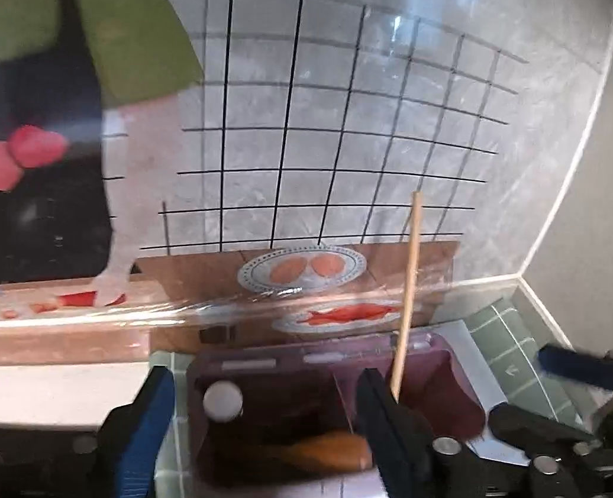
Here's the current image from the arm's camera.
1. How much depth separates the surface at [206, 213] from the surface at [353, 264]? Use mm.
about 76 millimetres
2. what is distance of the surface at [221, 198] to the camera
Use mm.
about 251 millimetres
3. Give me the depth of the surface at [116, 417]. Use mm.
about 83 millimetres
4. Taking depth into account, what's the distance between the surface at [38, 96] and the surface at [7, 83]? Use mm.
about 25 millimetres
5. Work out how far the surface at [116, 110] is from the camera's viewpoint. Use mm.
about 188 millimetres
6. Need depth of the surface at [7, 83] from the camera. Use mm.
about 147 millimetres
